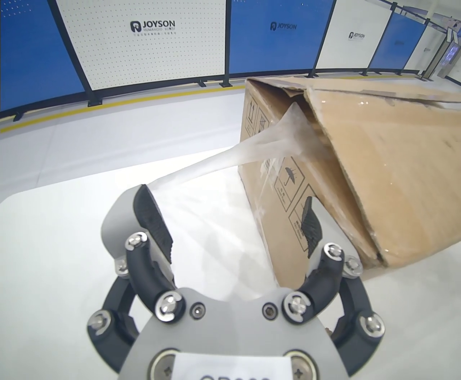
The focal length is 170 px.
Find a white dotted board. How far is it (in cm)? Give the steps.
Position in the image: (117, 51)
Endpoints: (72, 44), (224, 44)
Span in the image = 224 − 72 = 152 px
Actual span ≈ 144.3 cm
Distance from the camera = focal length × actual span ÷ span in the image = 170 × 144.3 ÷ 152 = 161.4 cm
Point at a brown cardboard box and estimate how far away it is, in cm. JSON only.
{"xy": [386, 217], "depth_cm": 8.4}
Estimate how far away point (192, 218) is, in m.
0.27
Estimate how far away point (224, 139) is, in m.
1.51
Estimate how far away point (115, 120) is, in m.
1.57
